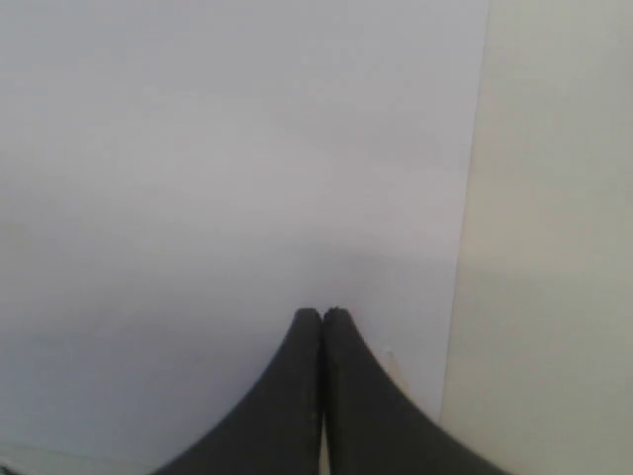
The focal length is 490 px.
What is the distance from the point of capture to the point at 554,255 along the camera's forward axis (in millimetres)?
148

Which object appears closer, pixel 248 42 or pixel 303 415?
pixel 303 415

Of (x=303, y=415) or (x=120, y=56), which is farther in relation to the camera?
(x=120, y=56)

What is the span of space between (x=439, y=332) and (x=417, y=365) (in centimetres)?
1.1

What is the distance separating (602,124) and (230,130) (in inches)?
4.69

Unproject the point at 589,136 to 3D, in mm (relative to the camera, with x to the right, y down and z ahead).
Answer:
(88, -26, 157)

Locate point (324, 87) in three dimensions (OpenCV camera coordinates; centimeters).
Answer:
(0.3, -4.1, 15.6)

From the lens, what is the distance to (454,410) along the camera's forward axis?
13.7cm

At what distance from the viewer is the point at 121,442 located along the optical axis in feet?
0.424

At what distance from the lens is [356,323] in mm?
140

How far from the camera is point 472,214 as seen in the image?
0.149 metres

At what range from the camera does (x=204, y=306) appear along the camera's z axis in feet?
0.455

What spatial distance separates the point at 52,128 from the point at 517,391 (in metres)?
0.155

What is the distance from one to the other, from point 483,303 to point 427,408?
0.034m

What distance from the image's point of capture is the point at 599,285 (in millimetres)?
147

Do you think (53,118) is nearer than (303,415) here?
No

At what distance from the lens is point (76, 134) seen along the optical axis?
147 mm
